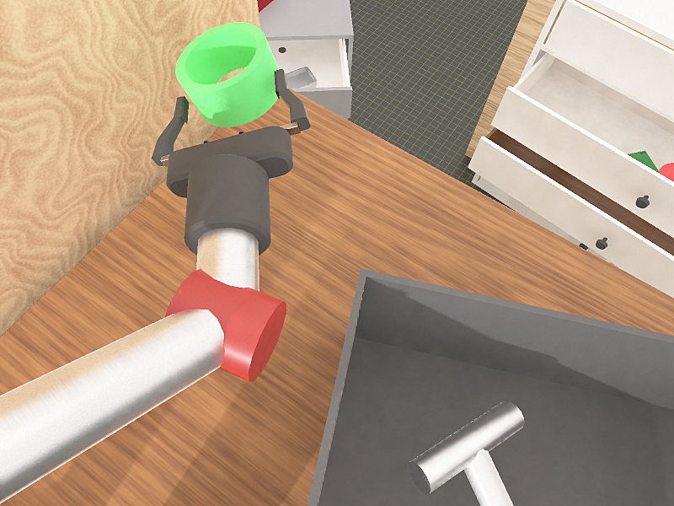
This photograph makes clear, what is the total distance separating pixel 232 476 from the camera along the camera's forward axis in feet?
1.609

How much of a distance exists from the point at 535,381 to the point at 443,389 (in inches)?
4.03

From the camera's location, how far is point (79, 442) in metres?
0.262

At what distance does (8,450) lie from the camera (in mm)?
235

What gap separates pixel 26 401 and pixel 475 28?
2.305 meters

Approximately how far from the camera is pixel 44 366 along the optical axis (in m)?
0.535

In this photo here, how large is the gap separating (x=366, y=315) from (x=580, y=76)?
3.997 feet

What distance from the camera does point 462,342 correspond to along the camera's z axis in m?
0.494

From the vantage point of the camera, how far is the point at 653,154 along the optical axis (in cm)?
126.6

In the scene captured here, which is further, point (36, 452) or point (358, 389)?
point (358, 389)

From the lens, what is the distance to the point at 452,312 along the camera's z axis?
0.433 metres

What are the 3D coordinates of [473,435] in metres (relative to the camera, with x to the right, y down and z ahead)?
(0.113, 0.151, 0.407)

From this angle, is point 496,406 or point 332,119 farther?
point 332,119

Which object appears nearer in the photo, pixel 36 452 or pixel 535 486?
pixel 36 452

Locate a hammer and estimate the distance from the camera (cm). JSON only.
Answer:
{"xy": [471, 455], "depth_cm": 39.9}

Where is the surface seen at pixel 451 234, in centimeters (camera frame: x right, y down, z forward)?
(14.4, -2.3, 62.3)

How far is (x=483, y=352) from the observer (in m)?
0.505

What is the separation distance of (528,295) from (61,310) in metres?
0.545
